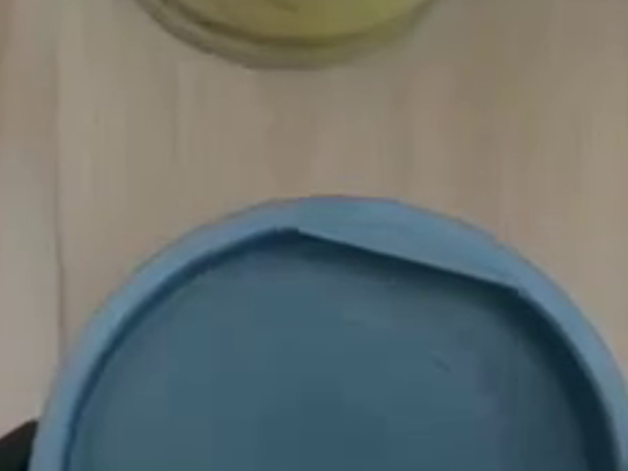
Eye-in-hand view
Input: Figure out whether the point at (42, 275) or the point at (360, 130) is nearer the camera.
Output: The point at (360, 130).
Input: What distance is the point at (94, 406) from the camera at? (in m)
Output: 0.091 meters.
Input: I'd like to know the distance between the point at (390, 204) and the point at (94, 406). (in m)
Output: 0.038 meters.
Input: How far back from the lens is the point at (122, 157)? (in m)
Output: 0.151 meters.
Input: how far is the point at (122, 157) from the point at (42, 275) in real life
(in m)
Output: 0.050 meters.
